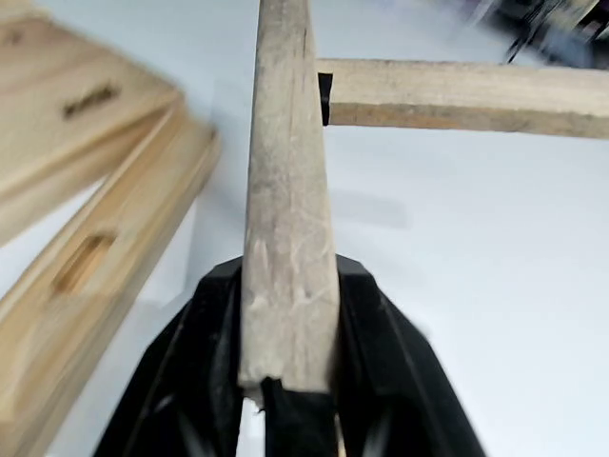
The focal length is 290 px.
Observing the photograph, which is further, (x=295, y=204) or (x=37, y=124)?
(x=37, y=124)

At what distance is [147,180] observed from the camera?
0.145 m

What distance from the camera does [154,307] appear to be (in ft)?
0.396

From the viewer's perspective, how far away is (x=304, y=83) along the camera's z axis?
0.102 metres

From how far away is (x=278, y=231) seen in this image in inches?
2.88

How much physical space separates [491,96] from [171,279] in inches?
5.84

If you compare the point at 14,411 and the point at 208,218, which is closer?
the point at 14,411

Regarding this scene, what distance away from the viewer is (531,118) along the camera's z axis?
0.107m

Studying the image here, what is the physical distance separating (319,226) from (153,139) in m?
0.134

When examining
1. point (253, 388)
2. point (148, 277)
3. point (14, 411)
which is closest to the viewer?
point (253, 388)

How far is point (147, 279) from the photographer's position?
12.6 cm

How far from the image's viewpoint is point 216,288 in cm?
6.8

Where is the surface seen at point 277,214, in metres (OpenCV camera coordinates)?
(-0.006, -0.008, 0.076)

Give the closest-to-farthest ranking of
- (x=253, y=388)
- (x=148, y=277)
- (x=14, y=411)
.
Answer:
(x=253, y=388) < (x=14, y=411) < (x=148, y=277)

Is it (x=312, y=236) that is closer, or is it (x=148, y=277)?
(x=312, y=236)

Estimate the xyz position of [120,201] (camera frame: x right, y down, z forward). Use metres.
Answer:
(-0.083, -0.020, 0.135)

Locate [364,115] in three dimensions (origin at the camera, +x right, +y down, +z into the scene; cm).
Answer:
(2.5, -5.0, 11.2)

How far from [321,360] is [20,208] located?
14.0cm

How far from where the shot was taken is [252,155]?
8.8 centimetres

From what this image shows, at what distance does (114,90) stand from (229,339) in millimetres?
168

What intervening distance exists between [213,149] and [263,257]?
4.87 inches

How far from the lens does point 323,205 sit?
7.8 cm

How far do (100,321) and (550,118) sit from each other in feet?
0.596
